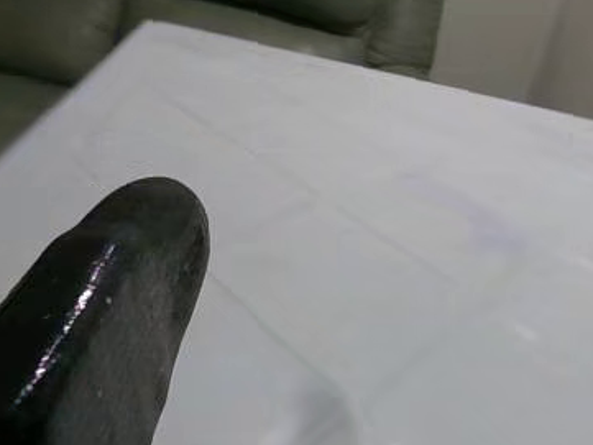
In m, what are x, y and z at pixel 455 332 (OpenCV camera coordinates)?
(0.070, 0.049, 0.294)

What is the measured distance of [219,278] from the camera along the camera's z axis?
29.3cm

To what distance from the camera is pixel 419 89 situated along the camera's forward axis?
2.325ft

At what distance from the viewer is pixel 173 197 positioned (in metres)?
0.098

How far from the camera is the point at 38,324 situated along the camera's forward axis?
0.221ft

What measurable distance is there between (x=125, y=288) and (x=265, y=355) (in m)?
0.184

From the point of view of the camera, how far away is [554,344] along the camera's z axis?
302 mm

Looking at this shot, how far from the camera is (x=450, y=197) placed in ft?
1.451

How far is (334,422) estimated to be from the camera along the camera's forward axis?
230 millimetres

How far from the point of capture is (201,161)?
403mm

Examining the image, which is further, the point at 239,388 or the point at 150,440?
the point at 239,388

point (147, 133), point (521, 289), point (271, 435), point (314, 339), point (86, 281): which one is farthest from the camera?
point (147, 133)

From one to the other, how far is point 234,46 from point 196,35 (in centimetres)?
4.0

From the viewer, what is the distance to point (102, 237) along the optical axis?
80 mm

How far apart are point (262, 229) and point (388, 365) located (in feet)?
0.356

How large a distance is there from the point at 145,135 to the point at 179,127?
0.110ft

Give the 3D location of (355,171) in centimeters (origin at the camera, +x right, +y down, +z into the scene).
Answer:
(4.0, -3.4, 44.4)

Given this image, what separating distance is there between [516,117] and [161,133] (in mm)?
421

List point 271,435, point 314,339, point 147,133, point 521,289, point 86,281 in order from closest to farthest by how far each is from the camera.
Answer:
point 86,281, point 271,435, point 314,339, point 521,289, point 147,133

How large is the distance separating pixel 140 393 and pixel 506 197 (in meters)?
0.421

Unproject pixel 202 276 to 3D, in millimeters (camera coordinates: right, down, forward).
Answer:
(-14, 8, 106)

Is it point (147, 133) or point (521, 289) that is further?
point (147, 133)

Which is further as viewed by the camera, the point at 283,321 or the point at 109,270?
the point at 283,321
